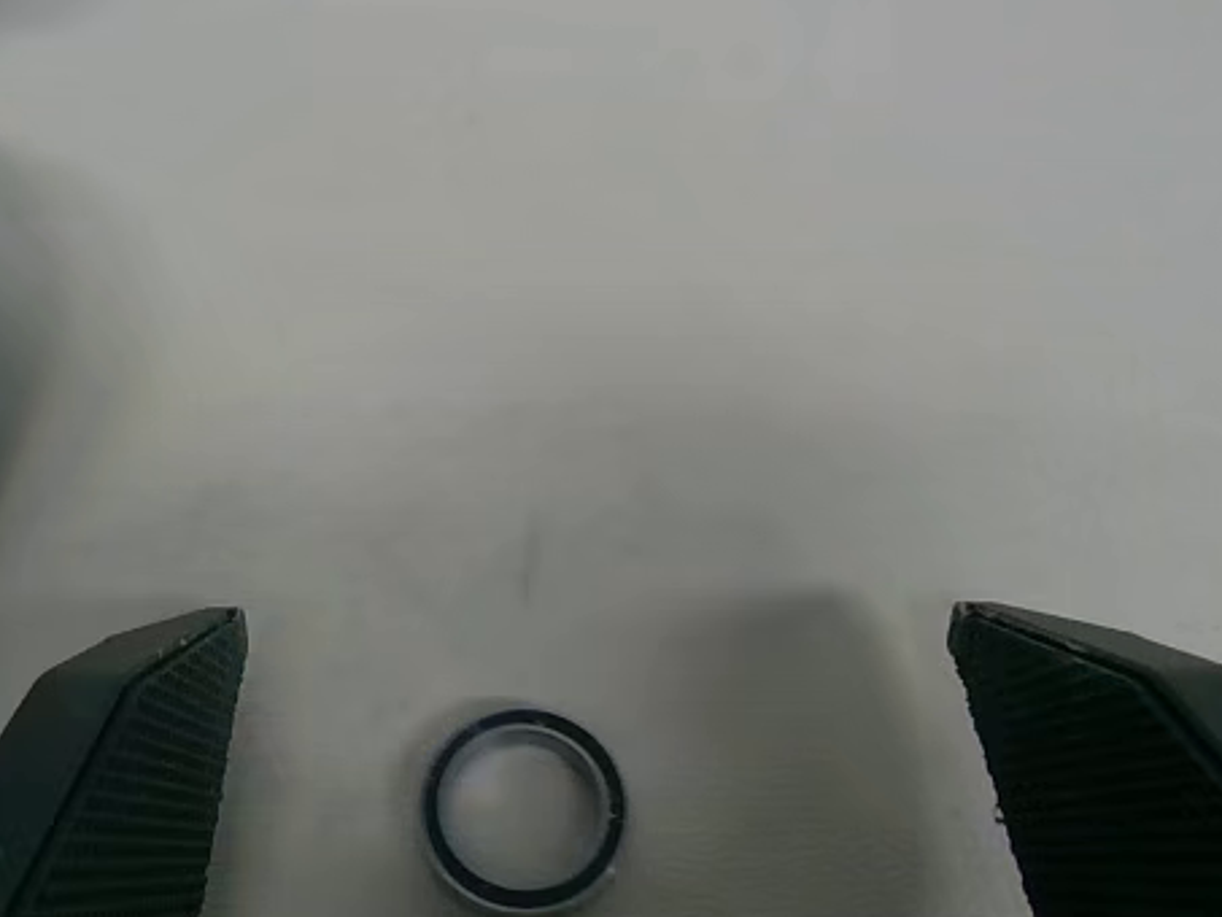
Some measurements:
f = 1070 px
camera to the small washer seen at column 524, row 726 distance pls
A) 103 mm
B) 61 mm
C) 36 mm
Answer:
A
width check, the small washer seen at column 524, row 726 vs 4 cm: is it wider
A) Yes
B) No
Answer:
B
